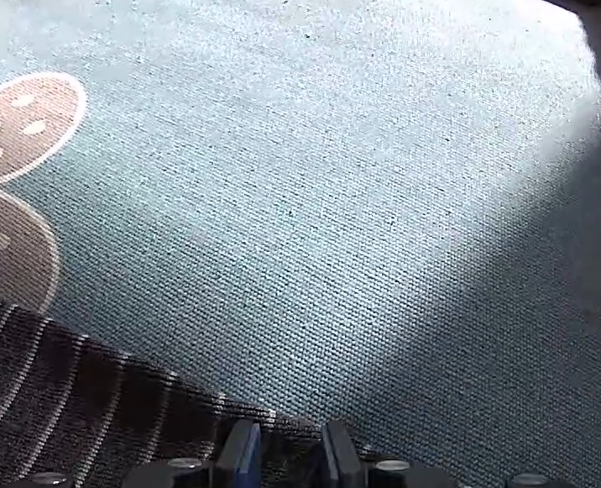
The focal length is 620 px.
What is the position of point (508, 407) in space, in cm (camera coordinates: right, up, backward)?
(6.1, -4.7, -17.1)

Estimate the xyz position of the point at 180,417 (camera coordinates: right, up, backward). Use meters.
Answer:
(-0.032, -0.046, -0.159)

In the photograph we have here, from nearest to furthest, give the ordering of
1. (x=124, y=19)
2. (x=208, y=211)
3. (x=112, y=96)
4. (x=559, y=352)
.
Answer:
(x=559, y=352), (x=208, y=211), (x=112, y=96), (x=124, y=19)

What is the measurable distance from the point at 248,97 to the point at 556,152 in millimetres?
123

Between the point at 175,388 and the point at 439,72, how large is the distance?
0.559 ft

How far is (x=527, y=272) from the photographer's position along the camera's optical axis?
19.7 cm

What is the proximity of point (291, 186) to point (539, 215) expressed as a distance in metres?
0.088

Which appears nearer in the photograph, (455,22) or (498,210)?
(498,210)

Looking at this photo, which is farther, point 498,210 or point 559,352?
point 498,210

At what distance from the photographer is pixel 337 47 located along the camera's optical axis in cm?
26.0

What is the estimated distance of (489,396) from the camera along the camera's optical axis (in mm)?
173

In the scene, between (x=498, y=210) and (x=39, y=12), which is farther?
(x=39, y=12)

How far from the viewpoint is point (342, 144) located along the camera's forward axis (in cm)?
22.7

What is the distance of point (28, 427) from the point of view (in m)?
0.157

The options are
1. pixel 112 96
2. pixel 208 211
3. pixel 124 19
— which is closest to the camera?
pixel 208 211

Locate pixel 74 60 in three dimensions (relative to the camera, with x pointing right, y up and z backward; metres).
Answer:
(-0.098, 0.081, -0.253)

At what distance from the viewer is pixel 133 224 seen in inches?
8.01

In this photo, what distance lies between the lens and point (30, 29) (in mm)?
268

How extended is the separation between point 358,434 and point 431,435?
21mm

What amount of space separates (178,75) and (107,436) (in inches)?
5.90

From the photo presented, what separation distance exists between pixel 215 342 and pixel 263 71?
0.396 ft

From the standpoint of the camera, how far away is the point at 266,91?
0.796 feet

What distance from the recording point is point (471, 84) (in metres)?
0.250
